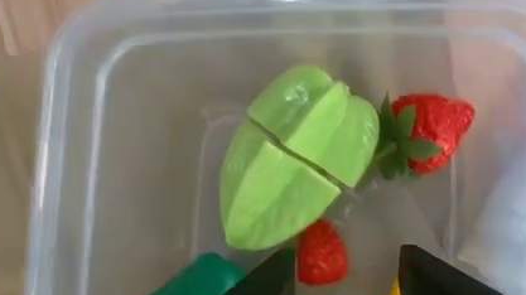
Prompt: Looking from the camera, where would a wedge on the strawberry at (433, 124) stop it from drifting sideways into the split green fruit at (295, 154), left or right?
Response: left

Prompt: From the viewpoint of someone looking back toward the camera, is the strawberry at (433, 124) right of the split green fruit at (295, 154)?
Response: no

